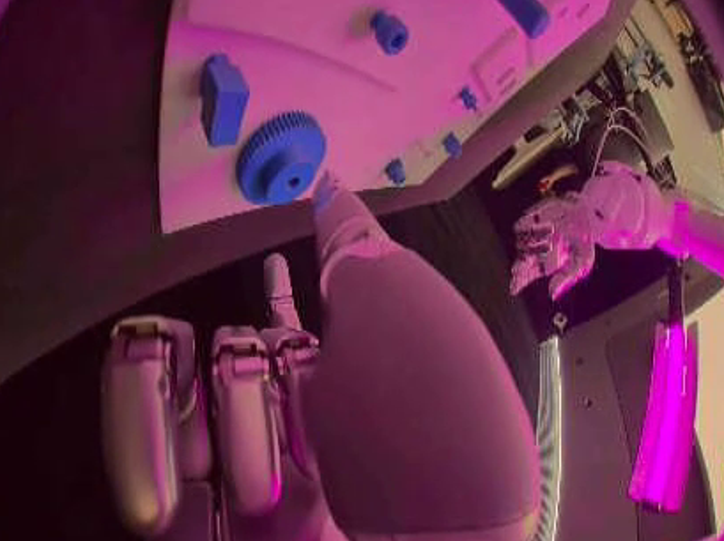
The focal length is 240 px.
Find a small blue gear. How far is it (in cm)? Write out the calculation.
Location: (282, 158)
Opposite edges: (245, 195), (317, 124)
Size in the image = √((317 - 245)² + (195 - 124)²) = 101 px
Real size ≈ 5.6 cm
Distance from the camera = focal length · real size / size in the image = 240 · 5.6 / 101 = 13.3 cm
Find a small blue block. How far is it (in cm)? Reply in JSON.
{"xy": [223, 83], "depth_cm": 6.3}
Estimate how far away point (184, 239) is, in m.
0.164
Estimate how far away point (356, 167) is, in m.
0.220
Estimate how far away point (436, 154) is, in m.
0.310
